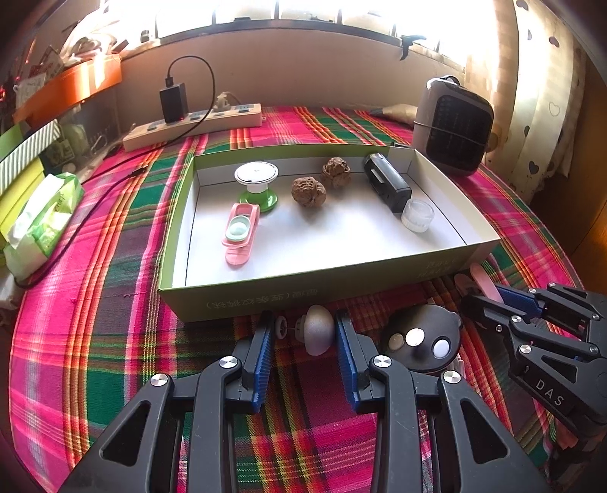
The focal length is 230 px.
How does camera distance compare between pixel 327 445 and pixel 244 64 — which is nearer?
pixel 327 445

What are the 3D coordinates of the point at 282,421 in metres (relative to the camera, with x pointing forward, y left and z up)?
(0.094, 0.010, -0.081)

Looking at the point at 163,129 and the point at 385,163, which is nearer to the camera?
the point at 385,163

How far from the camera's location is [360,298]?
142 mm

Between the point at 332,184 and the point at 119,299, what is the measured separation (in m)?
0.199

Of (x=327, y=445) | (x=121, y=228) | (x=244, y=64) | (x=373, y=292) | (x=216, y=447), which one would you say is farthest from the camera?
(x=244, y=64)

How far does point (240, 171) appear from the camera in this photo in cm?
16.8

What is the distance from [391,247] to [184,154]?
11.09 inches

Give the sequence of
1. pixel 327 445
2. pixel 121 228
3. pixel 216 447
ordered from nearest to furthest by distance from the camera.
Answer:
pixel 216 447
pixel 327 445
pixel 121 228

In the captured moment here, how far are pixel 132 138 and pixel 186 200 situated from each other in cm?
28.3

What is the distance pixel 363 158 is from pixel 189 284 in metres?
0.203

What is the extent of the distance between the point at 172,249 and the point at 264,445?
117mm

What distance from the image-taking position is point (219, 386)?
6.4 cm

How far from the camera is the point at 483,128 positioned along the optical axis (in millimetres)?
208

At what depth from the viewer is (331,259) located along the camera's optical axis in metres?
0.160

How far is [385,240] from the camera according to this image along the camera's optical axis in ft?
0.578

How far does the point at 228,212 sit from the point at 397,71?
0.553 metres

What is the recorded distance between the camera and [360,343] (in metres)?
0.092

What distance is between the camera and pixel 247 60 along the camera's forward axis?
36.1cm

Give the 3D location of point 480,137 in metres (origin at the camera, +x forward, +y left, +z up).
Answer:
(0.218, -0.241, 0.164)

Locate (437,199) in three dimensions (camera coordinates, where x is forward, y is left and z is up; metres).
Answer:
(0.210, -0.140, 0.061)

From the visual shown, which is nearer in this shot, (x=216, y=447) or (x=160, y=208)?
(x=216, y=447)

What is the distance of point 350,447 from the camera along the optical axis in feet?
0.282
